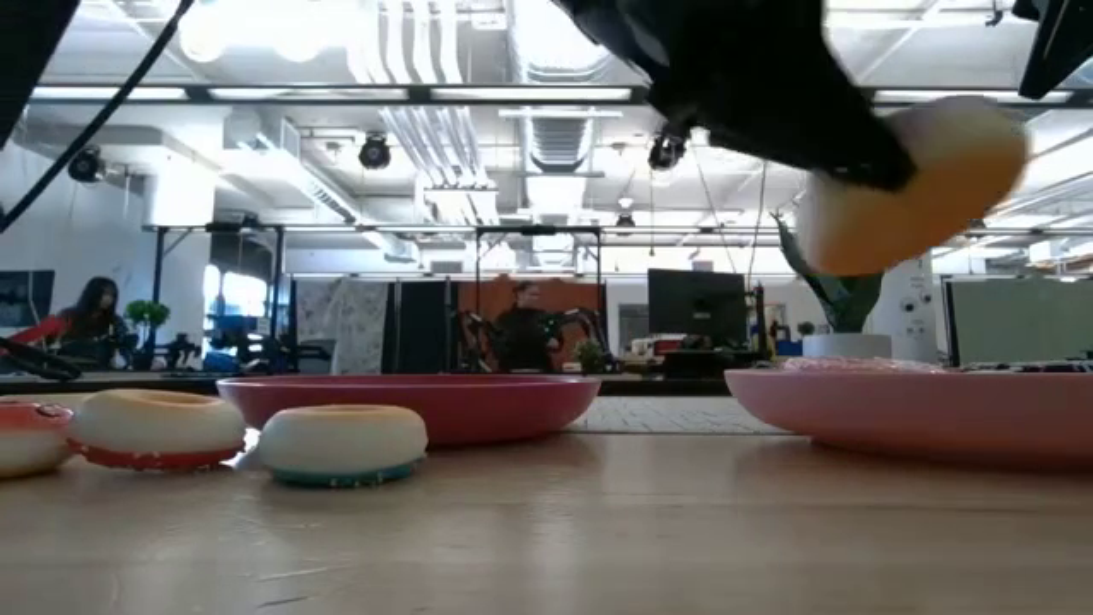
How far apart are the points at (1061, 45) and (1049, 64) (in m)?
0.048
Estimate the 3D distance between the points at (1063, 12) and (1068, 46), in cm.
1.6
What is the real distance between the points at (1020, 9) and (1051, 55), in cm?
13.0
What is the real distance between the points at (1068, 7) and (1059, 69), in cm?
5.3
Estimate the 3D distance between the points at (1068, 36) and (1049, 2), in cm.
6.8
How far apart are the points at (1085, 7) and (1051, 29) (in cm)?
5.6
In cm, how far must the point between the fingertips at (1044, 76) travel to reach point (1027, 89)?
2.0
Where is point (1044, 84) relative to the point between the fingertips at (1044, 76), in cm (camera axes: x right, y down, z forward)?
1.4, -0.2, 1.6
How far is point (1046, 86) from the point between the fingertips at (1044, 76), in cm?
2.1
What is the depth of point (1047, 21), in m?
0.311
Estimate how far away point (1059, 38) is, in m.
0.270
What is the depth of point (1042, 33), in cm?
31.1
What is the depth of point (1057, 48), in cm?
27.1
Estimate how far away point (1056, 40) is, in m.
0.270
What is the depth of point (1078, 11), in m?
0.264
